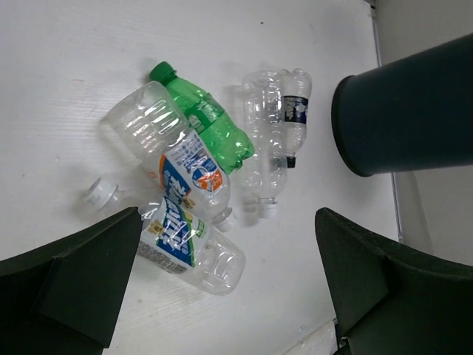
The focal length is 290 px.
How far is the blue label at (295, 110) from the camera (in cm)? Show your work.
Real span ~ 4.0 cm
Opposite edges: (295, 96), (295, 122)
Span in the image = 122 - 96 = 26 px
Depth = focal length * real span / span in the image = 290 * 4.0 / 26 = 44.6 cm
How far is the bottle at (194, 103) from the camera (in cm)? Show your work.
Real span ~ 15.6 cm
Opposite edges: (162, 62), (242, 162)
Span in the image = sqrt((242 - 162)**2 + (162 - 62)**2) = 128 px
Depth = focal length * real span / span in the image = 290 * 15.6 / 128 = 35.3 cm
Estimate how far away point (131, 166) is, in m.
0.342
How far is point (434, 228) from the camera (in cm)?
76.3
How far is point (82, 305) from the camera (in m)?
0.095
